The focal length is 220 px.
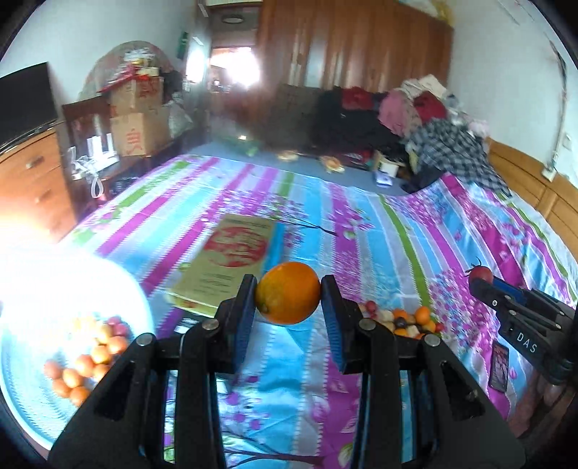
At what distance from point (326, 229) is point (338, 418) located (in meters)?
0.465

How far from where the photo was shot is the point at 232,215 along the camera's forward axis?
40.3 cm

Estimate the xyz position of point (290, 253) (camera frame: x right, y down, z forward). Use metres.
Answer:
(0.014, 0.045, 0.505)

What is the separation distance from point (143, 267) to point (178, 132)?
57.68 inches

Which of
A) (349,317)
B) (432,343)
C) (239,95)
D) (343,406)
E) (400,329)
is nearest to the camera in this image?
(432,343)

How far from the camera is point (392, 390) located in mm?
45

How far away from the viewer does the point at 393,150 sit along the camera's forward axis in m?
1.177

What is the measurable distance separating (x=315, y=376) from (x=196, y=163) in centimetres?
83.5

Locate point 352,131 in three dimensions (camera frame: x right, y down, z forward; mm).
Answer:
(410, -624, 1213)

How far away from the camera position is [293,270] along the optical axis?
0.356ft

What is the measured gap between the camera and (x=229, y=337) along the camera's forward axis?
7.3 centimetres

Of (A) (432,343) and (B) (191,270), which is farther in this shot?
(B) (191,270)

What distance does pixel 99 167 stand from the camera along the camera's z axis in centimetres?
83.7

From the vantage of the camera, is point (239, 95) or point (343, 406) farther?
point (239, 95)

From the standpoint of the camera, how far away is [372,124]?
115.0 cm

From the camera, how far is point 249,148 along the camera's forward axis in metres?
0.980

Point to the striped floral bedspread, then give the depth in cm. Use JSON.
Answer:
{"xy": [361, 224], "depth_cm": 65.7}

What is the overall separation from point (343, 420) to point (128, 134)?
1.538 meters
